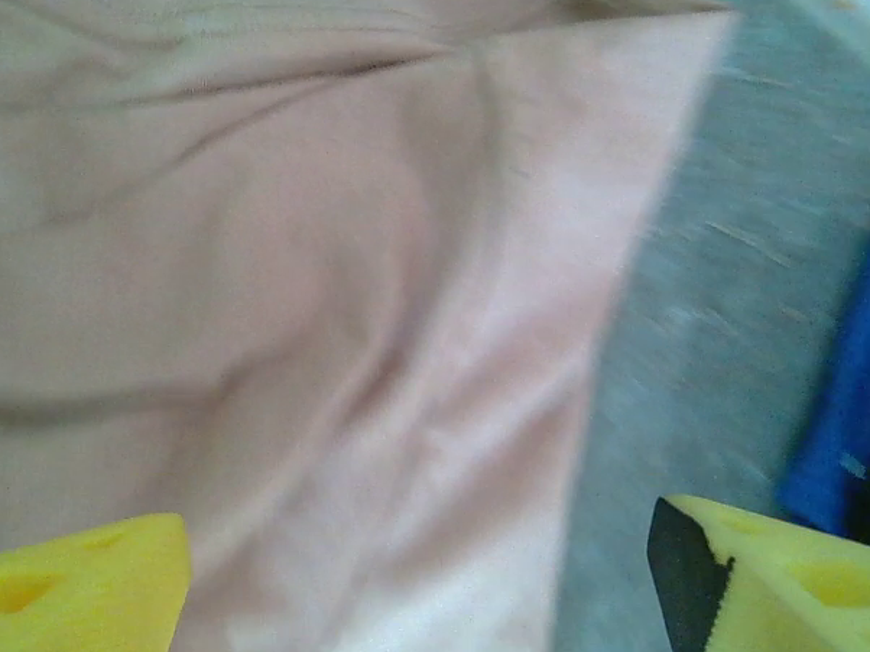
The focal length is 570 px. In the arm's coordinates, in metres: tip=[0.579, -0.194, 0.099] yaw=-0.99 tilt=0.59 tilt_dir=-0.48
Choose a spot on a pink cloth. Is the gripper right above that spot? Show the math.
Pink cloth: at (298, 223)
Spot straight below the gripper: (267, 386)
Offset right in the picture ≈ 0.012 m
Offset up in the picture ≈ 0.049 m
Picture right, in the arm's axes = (cos(yaw), sin(yaw)) = (cos(-0.99), sin(-0.99)) = (0.549, -0.836)
Picture up, in the arm's axes = (-sin(yaw), cos(yaw)) = (0.836, 0.549)
Move = offset right * picture right + offset up * picture up = 0.012 * (0.549, -0.836) + 0.049 * (0.836, 0.549) = (0.048, 0.017) m
New position = tip + move = (0.579, -0.194) + (0.048, 0.017) = (0.627, -0.177) m
Distance to move = sqrt(0.048^2 + 0.017^2) = 0.051 m
Lined up (within 0.02 m)? 0.051 >= 0.02, so no
